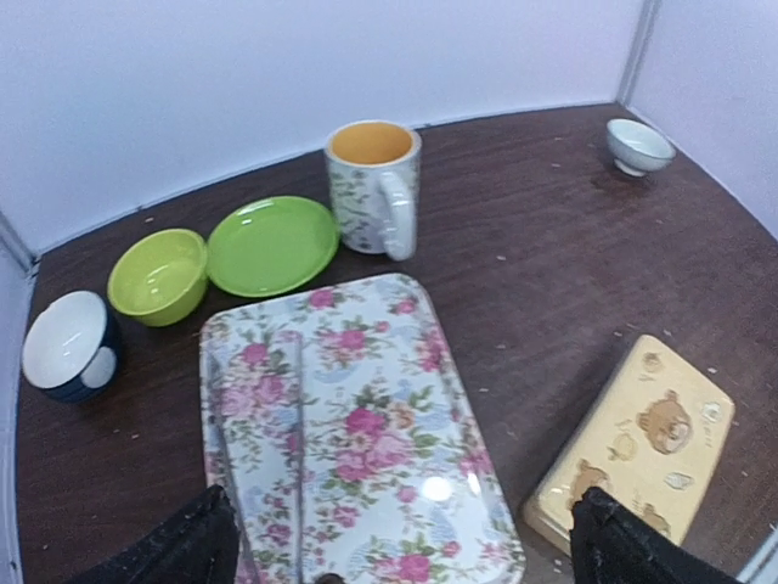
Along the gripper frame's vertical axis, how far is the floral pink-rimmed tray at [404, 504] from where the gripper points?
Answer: Go 6.6 in down.
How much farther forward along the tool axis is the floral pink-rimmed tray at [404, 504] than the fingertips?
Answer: Something like 5.2 in.
